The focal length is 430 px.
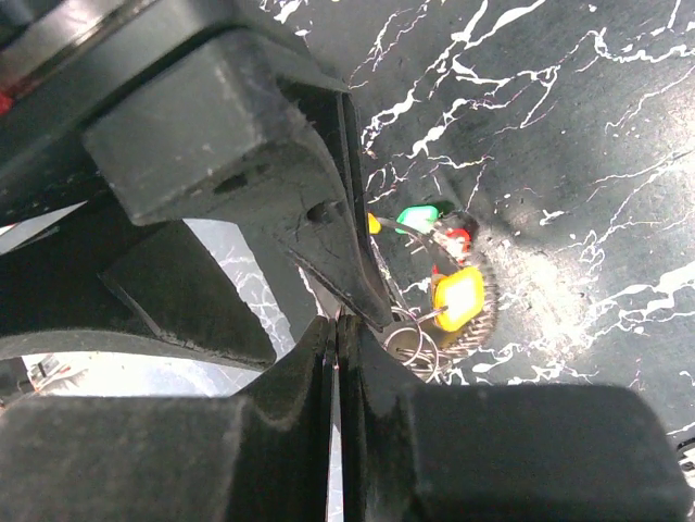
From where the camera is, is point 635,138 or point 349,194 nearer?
point 349,194

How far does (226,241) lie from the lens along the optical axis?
1.522ft

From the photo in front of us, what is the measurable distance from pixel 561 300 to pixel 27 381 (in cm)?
92.6

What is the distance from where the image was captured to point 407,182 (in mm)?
337

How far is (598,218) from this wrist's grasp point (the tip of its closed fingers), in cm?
21.3

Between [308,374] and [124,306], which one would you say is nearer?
[308,374]

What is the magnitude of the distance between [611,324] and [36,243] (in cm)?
30.9

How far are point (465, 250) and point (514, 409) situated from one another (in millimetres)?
299

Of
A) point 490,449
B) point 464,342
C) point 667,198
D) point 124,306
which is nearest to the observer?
point 490,449

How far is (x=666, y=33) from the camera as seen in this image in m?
0.236

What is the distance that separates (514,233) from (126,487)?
30.5cm

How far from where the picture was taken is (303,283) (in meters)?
0.415

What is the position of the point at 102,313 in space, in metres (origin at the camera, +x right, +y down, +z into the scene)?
(-0.060, 0.012, 0.104)

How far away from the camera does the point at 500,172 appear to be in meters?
0.298

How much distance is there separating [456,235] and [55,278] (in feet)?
0.890

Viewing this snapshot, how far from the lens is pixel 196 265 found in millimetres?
146

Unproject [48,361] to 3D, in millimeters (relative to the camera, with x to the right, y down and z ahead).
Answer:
(-552, 177, 777)

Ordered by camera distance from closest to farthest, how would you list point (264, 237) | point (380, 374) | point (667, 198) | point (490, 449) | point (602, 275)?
point (490, 449) < point (380, 374) < point (667, 198) < point (602, 275) < point (264, 237)

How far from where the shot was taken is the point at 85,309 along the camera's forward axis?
100 millimetres

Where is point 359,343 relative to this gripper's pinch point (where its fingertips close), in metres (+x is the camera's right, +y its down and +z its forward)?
(0.011, 0.004, -0.038)

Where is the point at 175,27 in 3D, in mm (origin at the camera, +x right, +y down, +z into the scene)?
(-20, -27, 48)

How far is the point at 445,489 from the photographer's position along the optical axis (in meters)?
0.032

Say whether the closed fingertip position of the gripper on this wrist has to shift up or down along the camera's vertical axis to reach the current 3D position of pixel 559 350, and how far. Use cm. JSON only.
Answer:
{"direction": "down", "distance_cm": 4.4}

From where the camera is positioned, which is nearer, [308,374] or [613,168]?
[308,374]

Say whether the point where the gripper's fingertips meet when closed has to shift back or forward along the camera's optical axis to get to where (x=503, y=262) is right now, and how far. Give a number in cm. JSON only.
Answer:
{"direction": "forward", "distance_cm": 16.0}

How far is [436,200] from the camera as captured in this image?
32.7 cm

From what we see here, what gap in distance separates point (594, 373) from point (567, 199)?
12.1 centimetres
